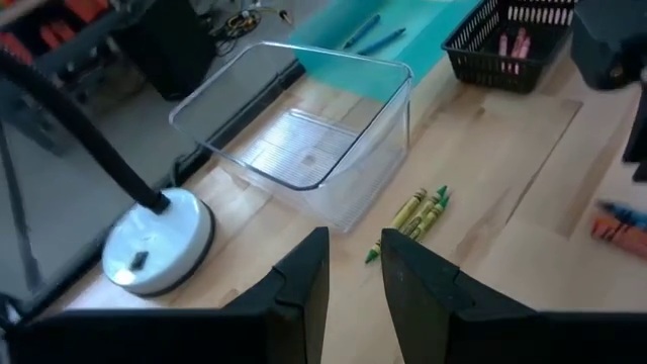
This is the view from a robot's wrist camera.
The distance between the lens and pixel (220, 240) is 37 cm.
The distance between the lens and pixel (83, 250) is 41 cm.
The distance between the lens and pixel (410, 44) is 37 cm.
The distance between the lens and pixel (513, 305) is 6 cm.
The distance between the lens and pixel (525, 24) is 42 cm.
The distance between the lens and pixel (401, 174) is 35 cm.
